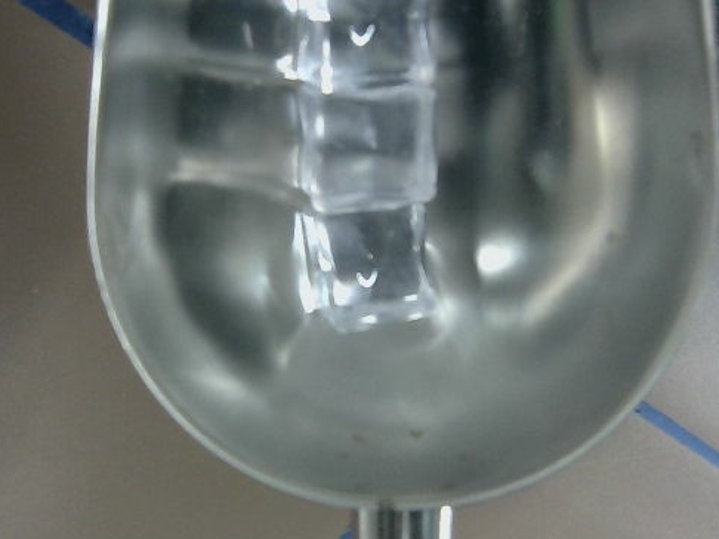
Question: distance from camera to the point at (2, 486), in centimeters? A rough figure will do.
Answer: 33 centimeters

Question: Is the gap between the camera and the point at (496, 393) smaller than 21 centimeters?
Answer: yep

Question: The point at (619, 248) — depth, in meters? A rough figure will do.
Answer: 0.18 meters

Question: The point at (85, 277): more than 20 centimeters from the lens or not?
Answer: yep

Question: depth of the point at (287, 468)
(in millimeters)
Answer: 133 millimeters

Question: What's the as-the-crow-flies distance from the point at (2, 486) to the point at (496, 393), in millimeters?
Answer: 281 millimeters

